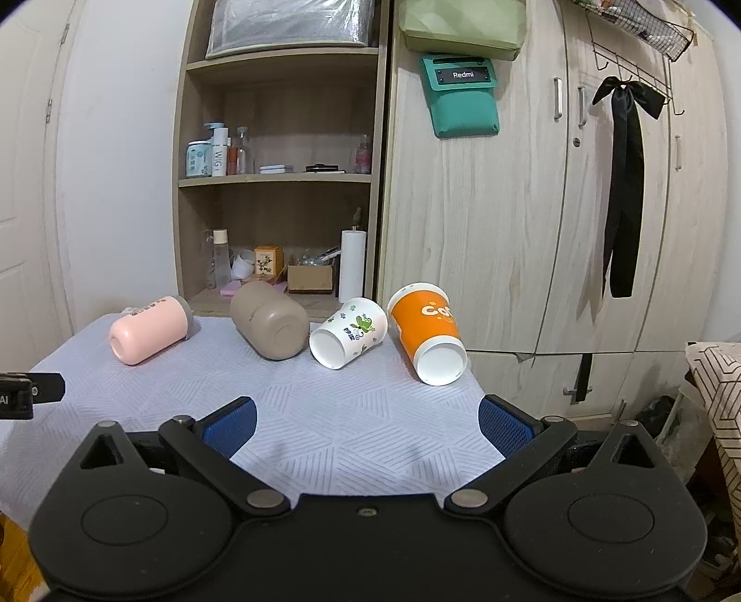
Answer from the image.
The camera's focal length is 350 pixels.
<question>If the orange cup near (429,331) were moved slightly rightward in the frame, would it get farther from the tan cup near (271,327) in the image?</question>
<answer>yes</answer>
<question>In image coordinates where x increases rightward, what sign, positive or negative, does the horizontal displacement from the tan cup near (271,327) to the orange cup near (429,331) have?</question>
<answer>positive</answer>
